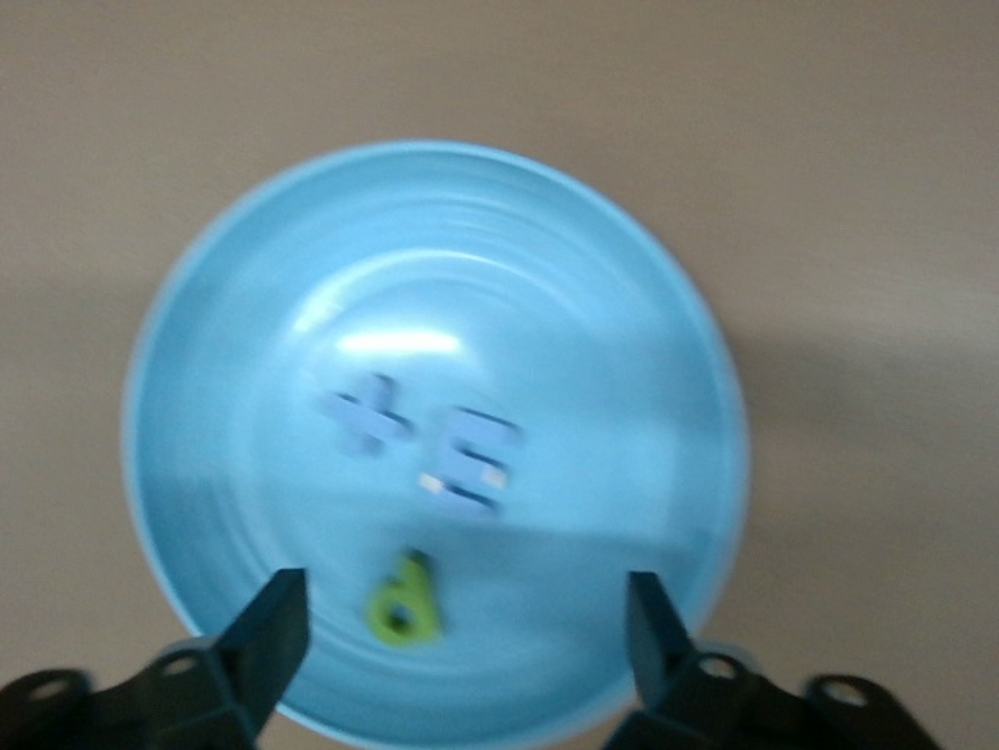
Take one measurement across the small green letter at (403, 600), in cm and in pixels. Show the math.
Actual span ~ 2.4 cm
Opposite edges: (367, 610), (432, 593)
Span in the image = sqrt((432 - 367)**2 + (610 - 593)**2) = 67 px
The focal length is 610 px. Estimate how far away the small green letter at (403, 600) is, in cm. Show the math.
Distance = focal length * actual span / span in the image = 610 * 2.4 / 67 = 21.9 cm
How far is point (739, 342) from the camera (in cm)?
20.7
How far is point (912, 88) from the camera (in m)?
0.195
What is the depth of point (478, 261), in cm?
20.4
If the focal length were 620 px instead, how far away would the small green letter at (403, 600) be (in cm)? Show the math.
Distance = focal length * actual span / span in the image = 620 * 2.4 / 67 = 22.2 cm
